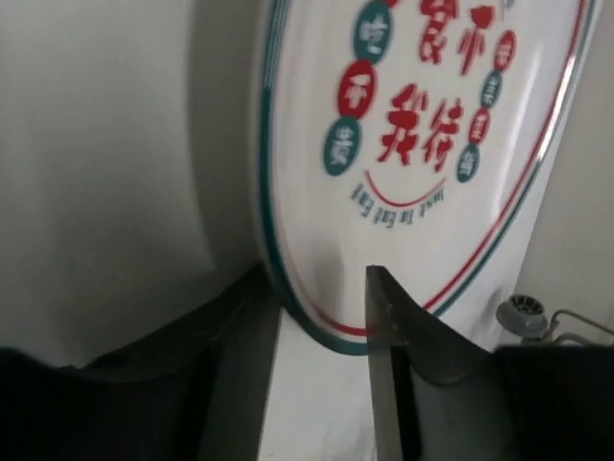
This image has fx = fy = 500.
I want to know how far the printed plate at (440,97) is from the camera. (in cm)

17.5 cm

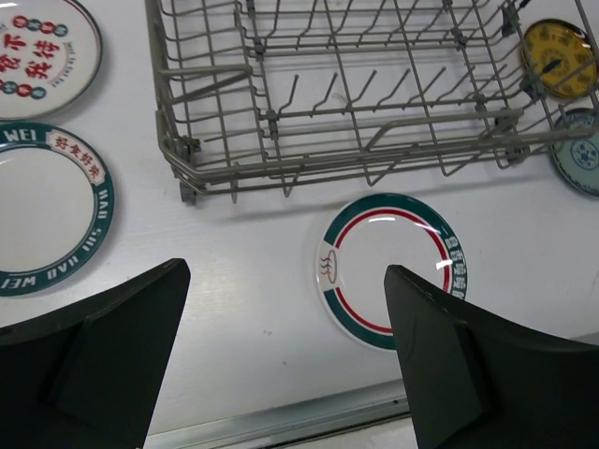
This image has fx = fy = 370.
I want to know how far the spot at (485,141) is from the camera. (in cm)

36.4 cm

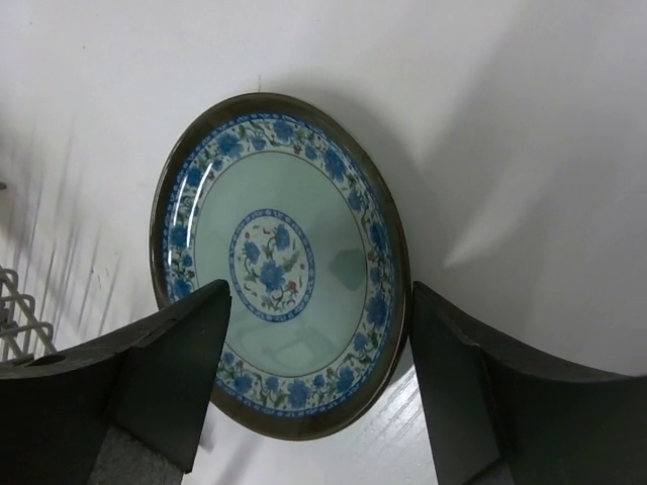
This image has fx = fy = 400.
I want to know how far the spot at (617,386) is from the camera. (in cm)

4.1 cm

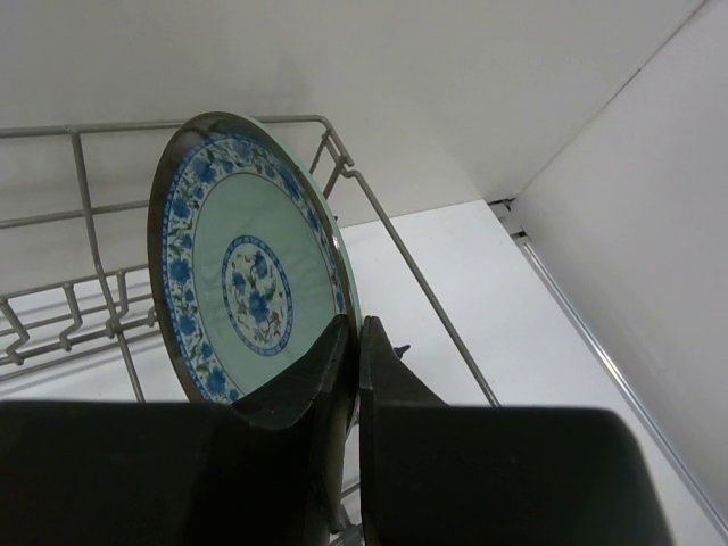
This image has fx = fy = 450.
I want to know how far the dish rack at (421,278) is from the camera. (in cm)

26.3 cm

